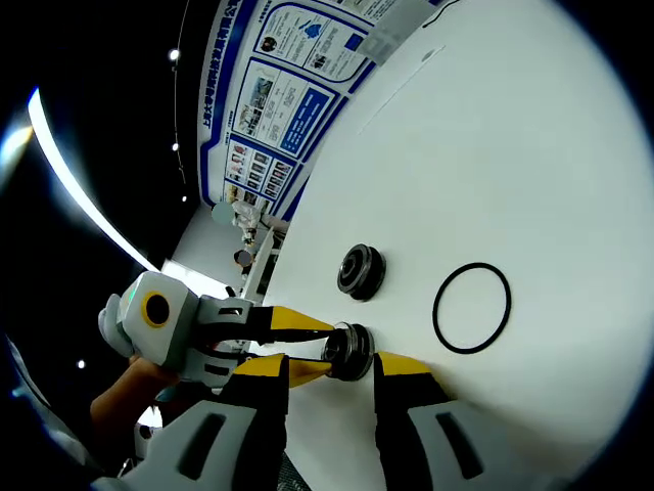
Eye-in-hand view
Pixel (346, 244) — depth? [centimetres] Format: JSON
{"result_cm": 24.8}
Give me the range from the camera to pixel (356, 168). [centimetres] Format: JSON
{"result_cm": 34.1}
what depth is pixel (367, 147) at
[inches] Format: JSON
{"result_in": 13.1}
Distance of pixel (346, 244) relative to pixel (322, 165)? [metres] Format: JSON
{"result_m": 0.565}
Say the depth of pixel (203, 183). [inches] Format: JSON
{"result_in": 133.7}
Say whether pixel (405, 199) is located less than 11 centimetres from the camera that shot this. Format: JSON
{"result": false}
